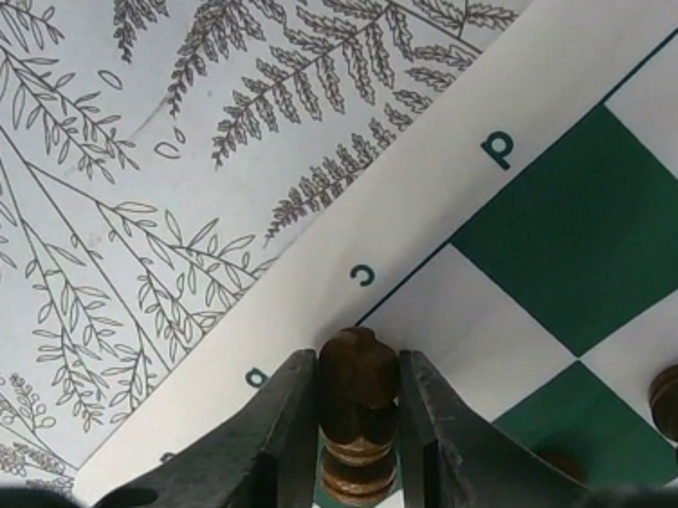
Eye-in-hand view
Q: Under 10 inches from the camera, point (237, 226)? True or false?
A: true
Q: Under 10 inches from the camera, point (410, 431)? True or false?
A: true
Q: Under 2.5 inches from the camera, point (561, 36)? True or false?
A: false
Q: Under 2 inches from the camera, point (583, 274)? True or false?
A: false
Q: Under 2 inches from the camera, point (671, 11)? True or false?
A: false
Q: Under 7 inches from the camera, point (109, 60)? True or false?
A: true
